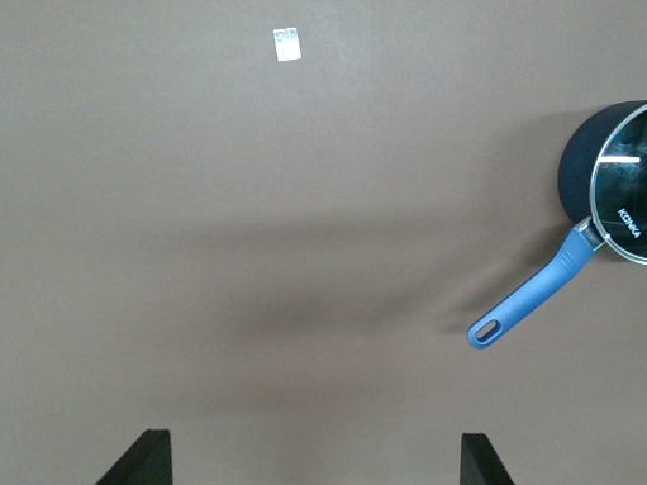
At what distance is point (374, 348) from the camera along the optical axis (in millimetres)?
597

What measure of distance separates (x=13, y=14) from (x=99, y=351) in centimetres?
37.1

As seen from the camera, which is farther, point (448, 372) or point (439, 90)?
point (448, 372)

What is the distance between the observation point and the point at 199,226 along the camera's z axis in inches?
21.99

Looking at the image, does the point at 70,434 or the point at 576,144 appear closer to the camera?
the point at 576,144

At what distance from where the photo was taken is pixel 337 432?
62.5 centimetres

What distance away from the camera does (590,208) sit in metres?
0.478

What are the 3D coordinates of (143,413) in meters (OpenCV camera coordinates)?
(-0.224, 0.214, 0.617)

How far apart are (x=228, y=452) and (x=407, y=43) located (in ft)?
1.762

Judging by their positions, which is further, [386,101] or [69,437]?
[69,437]

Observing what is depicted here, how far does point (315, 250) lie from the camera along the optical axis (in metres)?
0.567

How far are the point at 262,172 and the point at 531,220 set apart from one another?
31.3 cm

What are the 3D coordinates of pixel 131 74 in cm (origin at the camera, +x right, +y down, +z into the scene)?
(-19.9, -17.5, 52.3)

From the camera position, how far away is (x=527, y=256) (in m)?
0.570

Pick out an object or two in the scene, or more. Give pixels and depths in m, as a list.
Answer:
- small white tag [285,43]: 0.515 m

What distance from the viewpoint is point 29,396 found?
0.611 meters

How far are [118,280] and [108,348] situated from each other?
89mm

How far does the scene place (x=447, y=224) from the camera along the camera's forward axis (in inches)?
22.08
